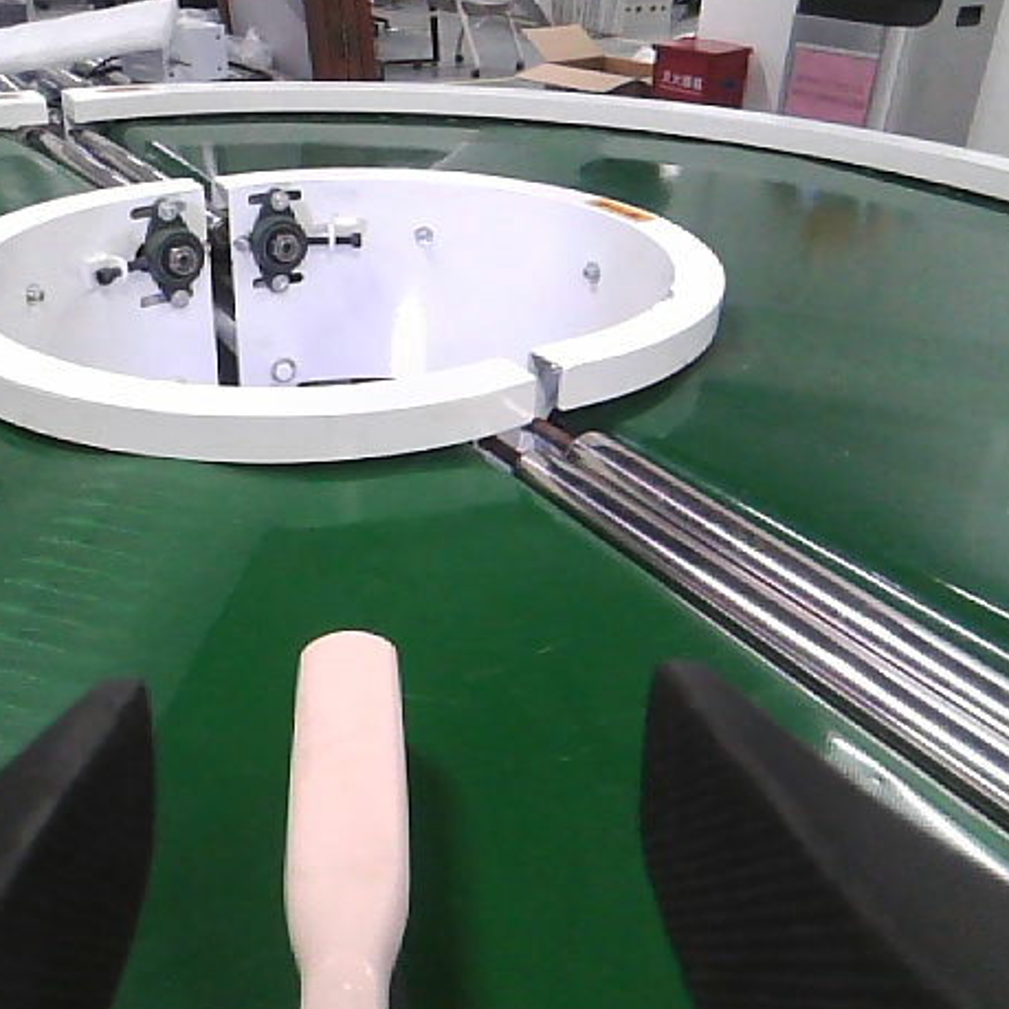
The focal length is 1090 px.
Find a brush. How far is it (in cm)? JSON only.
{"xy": [350, 803], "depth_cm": 34.4}
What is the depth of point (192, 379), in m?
1.14
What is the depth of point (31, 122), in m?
1.46
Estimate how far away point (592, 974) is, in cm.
36.1
